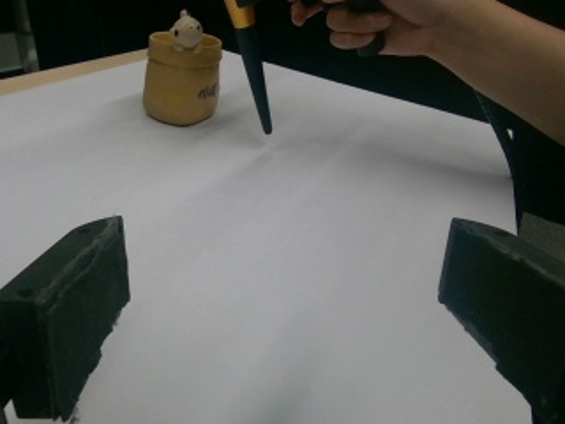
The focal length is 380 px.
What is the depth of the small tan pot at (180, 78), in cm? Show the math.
Real size ~ 7.1 cm
Opposite edges: (178, 124), (184, 51)
Size in pixels = sqrt((184 - 178)**2 + (124 - 51)**2) = 73 px
Depth = focal length * real size / size in pixels = 380 * 7.1 / 73 = 37.0 cm
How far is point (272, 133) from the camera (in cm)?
41.5
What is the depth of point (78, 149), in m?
0.336
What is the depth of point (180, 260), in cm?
24.6
